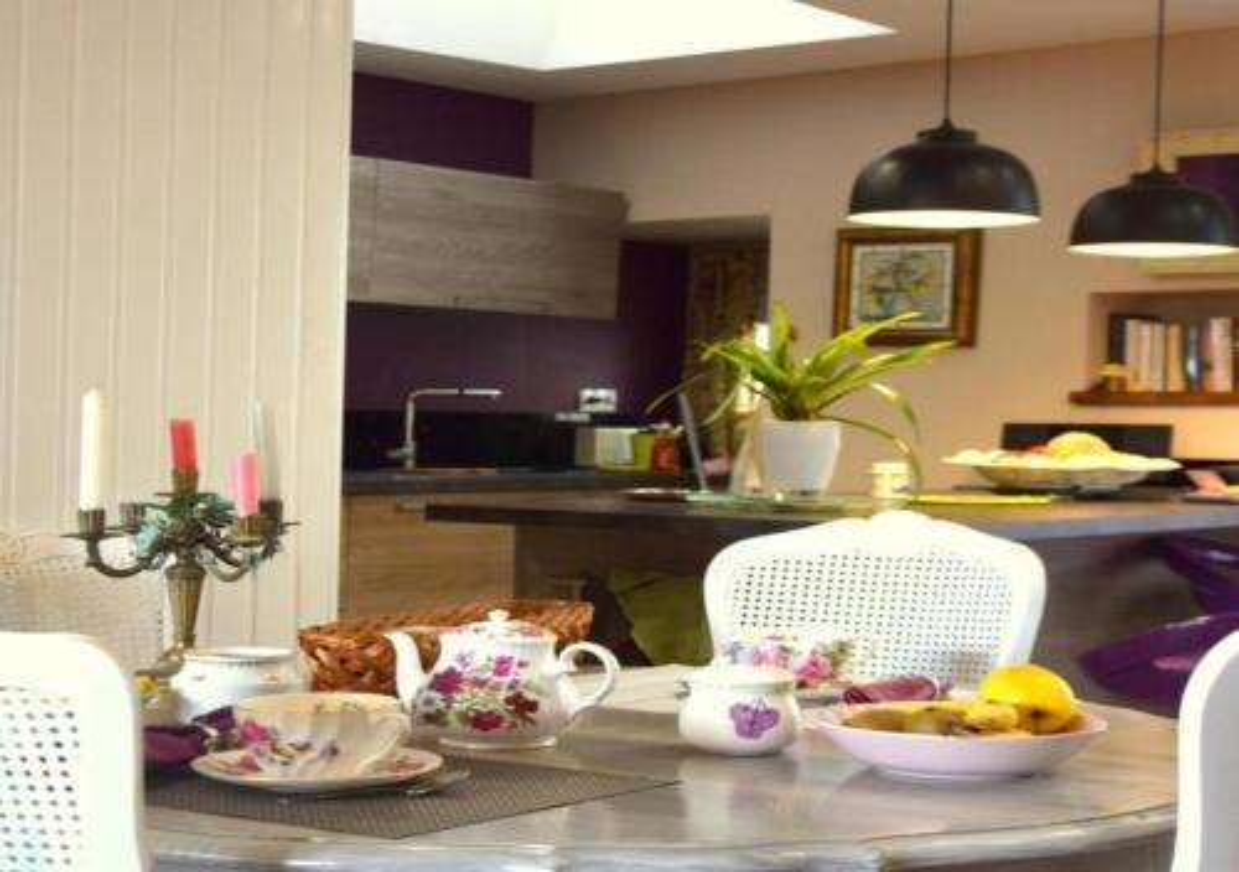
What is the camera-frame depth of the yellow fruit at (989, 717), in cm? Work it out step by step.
Opposite edges: (965, 717), (1019, 717)
Real span across the line of sight ≈ 5.0 cm
Apparent span = 1019 - 965 = 54 px
Focal length ≈ 2260 px
Depth = focal length × real span / apparent span = 2260 × 5.0 / 54 = 209.3 cm
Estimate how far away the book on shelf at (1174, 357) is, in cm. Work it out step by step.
Opposite edges: (1175, 322), (1174, 392)
Real span across the line of sight ≈ 22.4 cm
Apparent span = √((1175 - 1174)² + (392 - 322)²) = 70 px
Depth = focal length × real span / apparent span = 2260 × 22.4 / 70 = 723.2 cm
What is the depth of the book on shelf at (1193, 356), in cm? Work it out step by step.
Opposite edges: (1191, 321), (1194, 391)
Real span across the line of sight ≈ 22.5 cm
Apparent span = √((1194 - 1191)² + (391 - 321)²) = 70 px
Depth = focal length × real span / apparent span = 2260 × 22.5 / 70 = 726.4 cm
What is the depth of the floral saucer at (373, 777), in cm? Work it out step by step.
Opposite edges: (192, 770), (443, 767)
Real span across the line of sight ≈ 21.4 cm
Apparent span = √((443 - 192)² + (770 - 767)²) = 251 px
Depth = focal length × real span / apparent span = 2260 × 21.4 / 251 = 192.7 cm
